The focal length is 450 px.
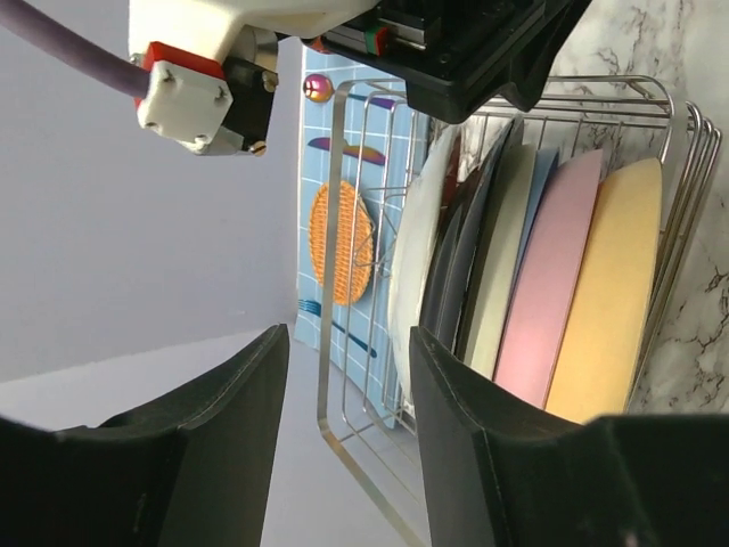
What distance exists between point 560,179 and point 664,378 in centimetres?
19.3

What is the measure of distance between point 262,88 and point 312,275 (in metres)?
0.637

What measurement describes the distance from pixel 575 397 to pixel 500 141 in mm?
130

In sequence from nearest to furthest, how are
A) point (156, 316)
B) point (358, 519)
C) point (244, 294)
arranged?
point (358, 519) < point (156, 316) < point (244, 294)

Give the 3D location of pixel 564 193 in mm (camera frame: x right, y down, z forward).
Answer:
(90, -39, 204)

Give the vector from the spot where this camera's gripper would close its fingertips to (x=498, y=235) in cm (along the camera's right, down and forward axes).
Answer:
(6.6, -3.9, 5.5)

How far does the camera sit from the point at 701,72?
0.898ft

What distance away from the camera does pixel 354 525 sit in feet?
1.540

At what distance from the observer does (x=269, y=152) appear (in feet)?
2.447

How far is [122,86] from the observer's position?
0.111m

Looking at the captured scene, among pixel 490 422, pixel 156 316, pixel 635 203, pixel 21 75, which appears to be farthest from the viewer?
pixel 156 316

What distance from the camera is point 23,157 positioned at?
0.561 metres

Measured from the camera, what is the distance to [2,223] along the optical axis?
571 millimetres

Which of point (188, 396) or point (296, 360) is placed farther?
point (296, 360)

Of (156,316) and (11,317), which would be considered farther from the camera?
(156,316)

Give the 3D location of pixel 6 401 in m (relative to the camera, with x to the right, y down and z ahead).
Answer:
(-0.483, 0.164, 0.590)

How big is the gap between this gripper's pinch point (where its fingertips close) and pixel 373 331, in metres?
0.480

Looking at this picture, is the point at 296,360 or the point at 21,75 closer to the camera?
the point at 21,75

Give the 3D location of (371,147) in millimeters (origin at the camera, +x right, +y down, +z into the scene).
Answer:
(6, -169, 575)

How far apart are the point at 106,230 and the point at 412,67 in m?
0.643

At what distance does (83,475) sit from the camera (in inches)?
1.85

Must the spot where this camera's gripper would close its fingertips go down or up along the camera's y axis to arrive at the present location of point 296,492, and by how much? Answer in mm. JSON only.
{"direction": "down", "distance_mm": 223}

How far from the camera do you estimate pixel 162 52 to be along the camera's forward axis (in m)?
0.116

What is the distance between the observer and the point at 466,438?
0.065 metres

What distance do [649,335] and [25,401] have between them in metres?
0.729

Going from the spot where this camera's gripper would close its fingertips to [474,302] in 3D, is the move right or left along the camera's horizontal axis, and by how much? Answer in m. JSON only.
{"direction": "right", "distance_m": 0.056}

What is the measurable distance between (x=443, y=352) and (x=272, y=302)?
76.3 cm
